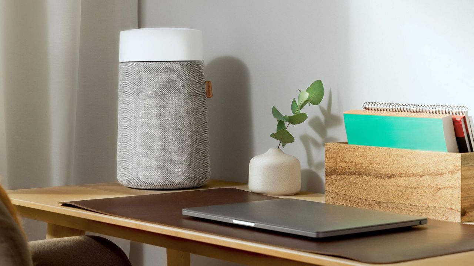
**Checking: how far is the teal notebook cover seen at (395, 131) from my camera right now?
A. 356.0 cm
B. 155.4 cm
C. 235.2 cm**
B.

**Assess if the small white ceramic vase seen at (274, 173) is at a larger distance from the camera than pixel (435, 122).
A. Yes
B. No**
A.

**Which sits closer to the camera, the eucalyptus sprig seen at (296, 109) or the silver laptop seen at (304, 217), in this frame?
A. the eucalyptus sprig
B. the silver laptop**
B.

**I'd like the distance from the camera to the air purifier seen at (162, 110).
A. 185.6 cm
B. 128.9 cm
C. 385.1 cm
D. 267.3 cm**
A.

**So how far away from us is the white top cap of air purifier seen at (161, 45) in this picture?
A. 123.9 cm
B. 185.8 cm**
B.

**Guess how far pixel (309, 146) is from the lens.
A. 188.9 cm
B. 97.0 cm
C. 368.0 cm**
A.

